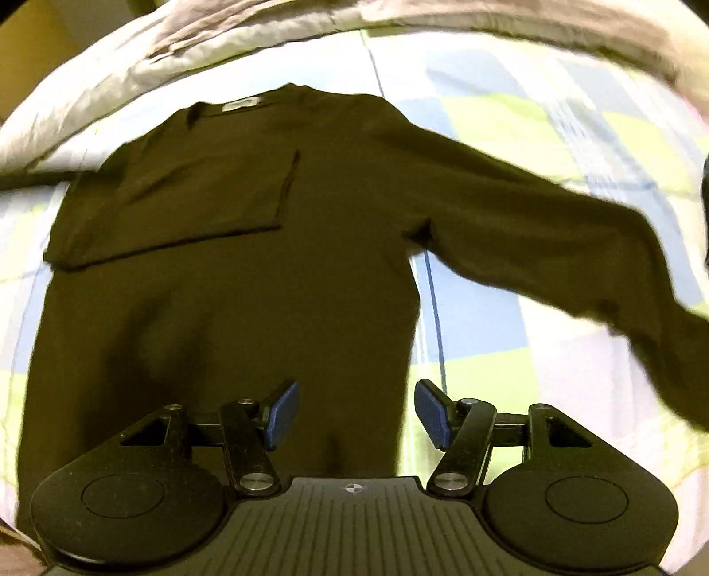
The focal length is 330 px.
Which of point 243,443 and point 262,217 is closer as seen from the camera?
point 243,443

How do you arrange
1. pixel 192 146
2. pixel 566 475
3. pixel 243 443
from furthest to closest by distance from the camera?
pixel 192 146, pixel 243 443, pixel 566 475

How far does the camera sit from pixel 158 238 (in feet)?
1.076

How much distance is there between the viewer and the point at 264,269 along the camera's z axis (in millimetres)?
292

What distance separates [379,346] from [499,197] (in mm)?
178

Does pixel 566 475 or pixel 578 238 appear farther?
pixel 578 238

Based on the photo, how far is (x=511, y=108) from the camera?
344mm

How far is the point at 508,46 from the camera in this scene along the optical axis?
0.393 metres

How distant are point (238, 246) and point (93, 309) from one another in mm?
202

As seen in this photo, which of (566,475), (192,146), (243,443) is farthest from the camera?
(192,146)

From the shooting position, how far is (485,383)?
236 mm

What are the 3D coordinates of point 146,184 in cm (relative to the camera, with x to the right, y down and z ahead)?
(-26.4, -16.7, 36.3)

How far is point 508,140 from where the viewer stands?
322mm

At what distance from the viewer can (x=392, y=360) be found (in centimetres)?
24.9

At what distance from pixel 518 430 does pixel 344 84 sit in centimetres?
47.5

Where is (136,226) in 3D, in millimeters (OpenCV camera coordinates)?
(-259, -103, 345)

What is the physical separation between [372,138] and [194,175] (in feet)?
0.719

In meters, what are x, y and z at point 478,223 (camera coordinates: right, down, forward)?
(0.118, -0.076, 0.269)

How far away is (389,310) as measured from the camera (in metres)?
0.263

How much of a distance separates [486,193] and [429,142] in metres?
0.087

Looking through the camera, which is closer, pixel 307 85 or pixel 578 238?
pixel 578 238

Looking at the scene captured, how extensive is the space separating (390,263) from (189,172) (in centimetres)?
28.3

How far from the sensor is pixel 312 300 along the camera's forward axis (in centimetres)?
27.4
